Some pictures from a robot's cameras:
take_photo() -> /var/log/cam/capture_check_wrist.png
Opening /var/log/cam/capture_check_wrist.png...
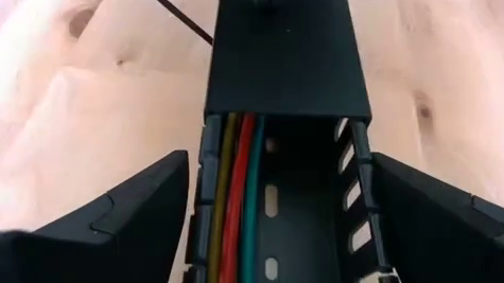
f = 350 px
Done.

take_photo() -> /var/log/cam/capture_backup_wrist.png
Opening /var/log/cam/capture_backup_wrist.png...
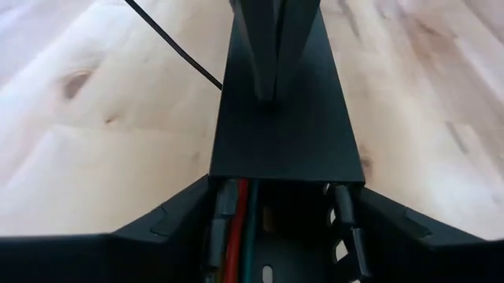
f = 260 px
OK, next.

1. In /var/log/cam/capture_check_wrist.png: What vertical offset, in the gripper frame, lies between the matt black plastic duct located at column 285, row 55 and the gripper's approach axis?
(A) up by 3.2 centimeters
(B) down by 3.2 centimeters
(A)
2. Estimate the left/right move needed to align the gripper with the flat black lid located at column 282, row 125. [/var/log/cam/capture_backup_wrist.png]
Right by 0.1 centimeters
